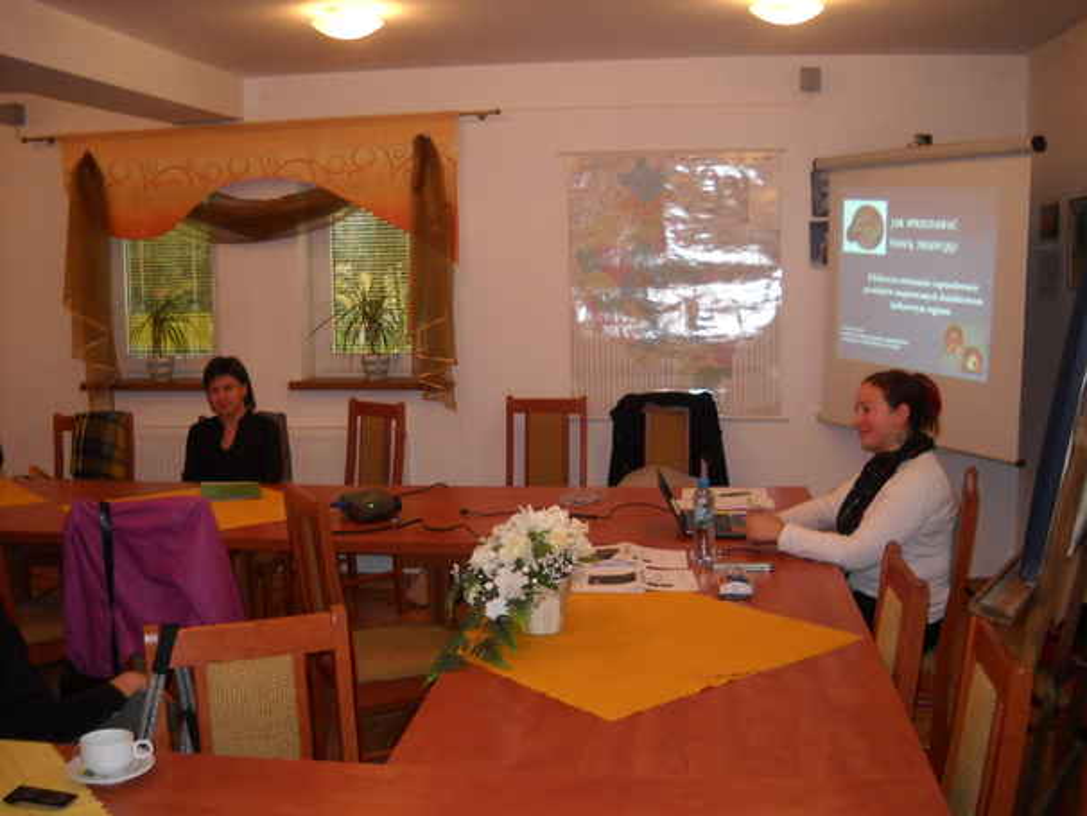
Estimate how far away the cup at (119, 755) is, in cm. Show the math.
Opposite edges: (79, 752), (151, 752)
Actual size parallel to the image plane: about 12.3 cm
Size in pixels = 151 - 79 = 72 px
Focal length: about 1190 px
Depth = focal length * actual size / size in pixels = 1190 * 12.3 / 72 = 203.3 cm
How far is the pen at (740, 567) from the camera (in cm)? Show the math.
Opposite edges: (713, 567), (774, 567)
Actual size parallel to the image plane: about 16.7 cm
Size in pixels = 774 - 713 = 61 px
Depth = focal length * actual size / size in pixels = 1190 * 16.7 / 61 = 325.8 cm
